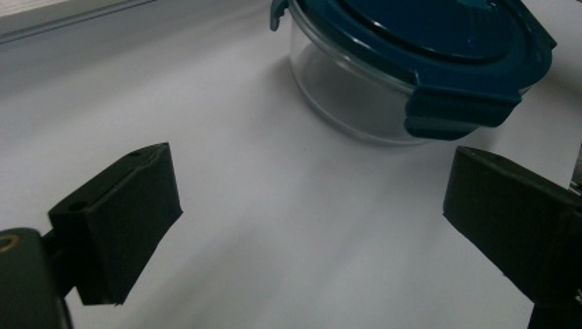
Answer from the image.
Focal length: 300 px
Q: Which of pixel (x=238, y=111) and pixel (x=40, y=187) is the camera farther from? Reply in plain English.
A: That's pixel (x=238, y=111).
Q: Which of pixel (x=552, y=189) and the container at (x=412, y=62) is the camera farther from? Reply in plain English.
A: That's the container at (x=412, y=62).
Q: Give me the range from the camera to pixel (x=175, y=239). [inches] Round it. Reply in plain English.
A: Roughly 5 inches from the viewpoint.
Q: distance from camera to pixel (x=207, y=191) in inches? Round it. Reply in plain English.
A: Looks like 6 inches.
